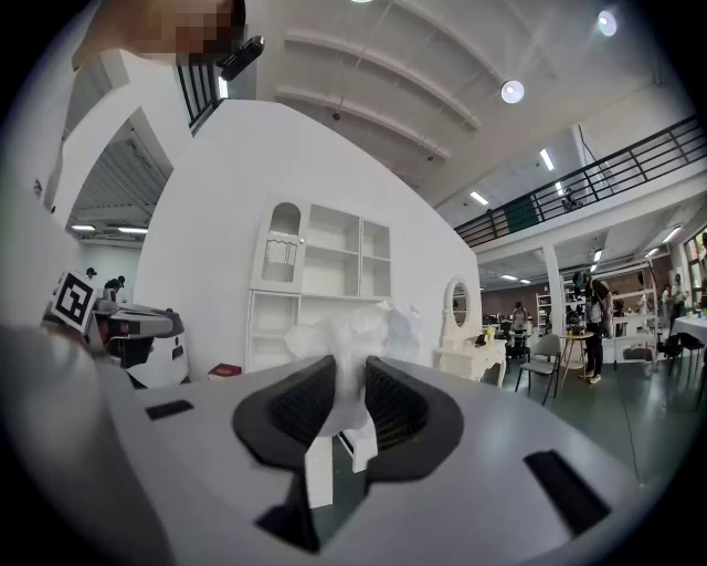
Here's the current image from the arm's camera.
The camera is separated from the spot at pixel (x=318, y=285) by 128 cm.
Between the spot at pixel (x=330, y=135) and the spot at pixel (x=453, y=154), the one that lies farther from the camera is the spot at pixel (x=453, y=154).
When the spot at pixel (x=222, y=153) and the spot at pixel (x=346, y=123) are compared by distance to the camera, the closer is the spot at pixel (x=222, y=153).
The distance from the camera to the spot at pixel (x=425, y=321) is 166 cm.
